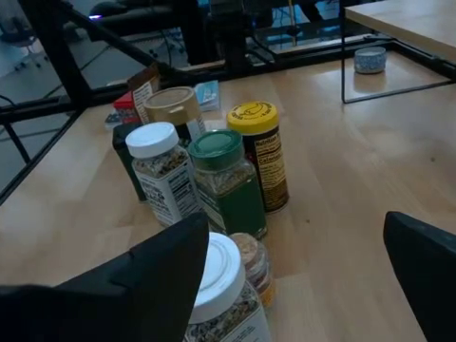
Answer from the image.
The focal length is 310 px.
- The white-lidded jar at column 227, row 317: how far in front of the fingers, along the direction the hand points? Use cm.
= 1.7
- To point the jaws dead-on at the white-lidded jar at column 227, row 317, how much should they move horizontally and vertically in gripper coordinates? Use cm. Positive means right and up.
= -2.9, -6.0
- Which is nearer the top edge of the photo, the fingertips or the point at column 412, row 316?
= the fingertips
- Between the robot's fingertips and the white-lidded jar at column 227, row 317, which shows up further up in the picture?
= the robot's fingertips
